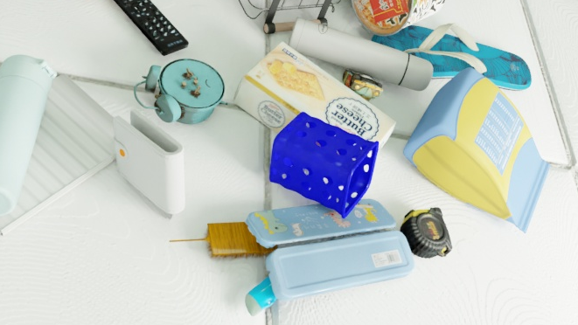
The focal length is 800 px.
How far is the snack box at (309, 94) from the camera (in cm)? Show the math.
Edges: (256, 63), (378, 149)
Actual span across the line of sight ≈ 20.9 cm
Span in the image = √((378 − 256)² + (149 − 63)²) = 149 px
Distance from the camera = focal length × actual span / span in the image = 800 × 20.9 / 149 = 112.2 cm
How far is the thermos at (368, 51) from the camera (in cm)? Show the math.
Edges: (292, 32), (430, 79)
Actual span across the line of sight ≈ 22.5 cm
Span in the image = √((430 − 292)² + (79 − 32)²) = 146 px
Distance from the camera = focal length × actual span / span in the image = 800 × 22.5 / 146 = 123.3 cm
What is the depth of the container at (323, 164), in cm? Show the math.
Edges: (272, 144), (370, 182)
Actual span across the line of sight ≈ 13.6 cm
Span in the image = √((370 − 272)² + (182 − 144)²) = 105 px
Distance from the camera = focal length × actual span / span in the image = 800 × 13.6 / 105 = 103.6 cm
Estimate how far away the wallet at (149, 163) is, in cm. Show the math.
Edges: (115, 116), (181, 211)
Actual span across the line of sight ≈ 13.8 cm
Span in the image = √((181 − 115)² + (211 − 116)²) = 116 px
Distance from the camera = focal length × actual span / span in the image = 800 × 13.8 / 116 = 95.2 cm
